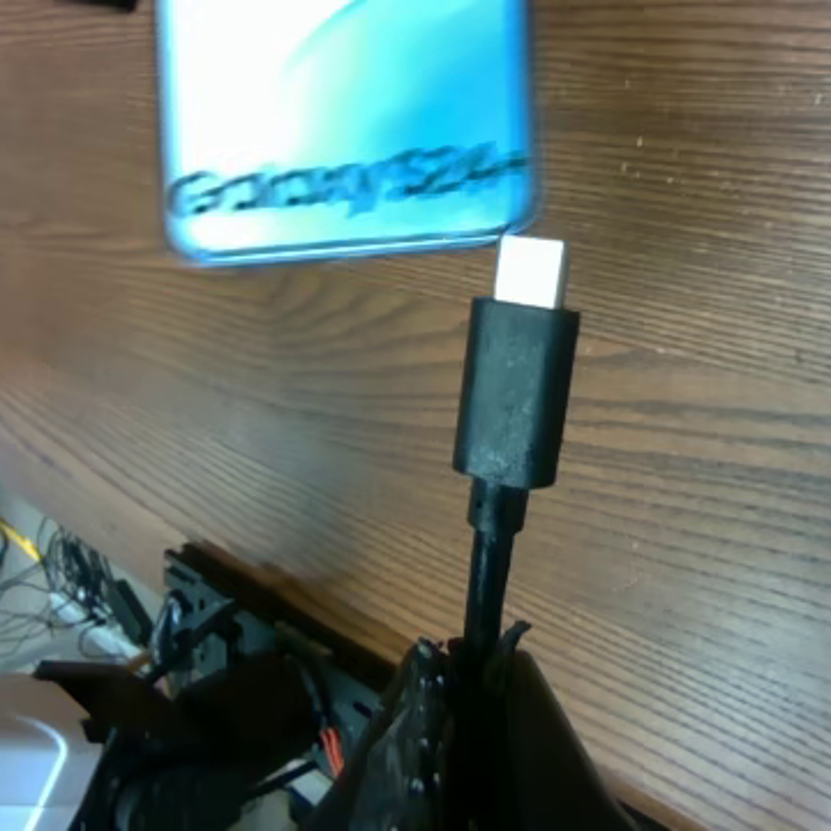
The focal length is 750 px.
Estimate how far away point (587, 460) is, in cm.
32.5
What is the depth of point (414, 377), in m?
0.38
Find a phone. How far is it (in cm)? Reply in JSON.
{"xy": [349, 102], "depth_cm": 14.3}
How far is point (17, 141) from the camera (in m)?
0.59
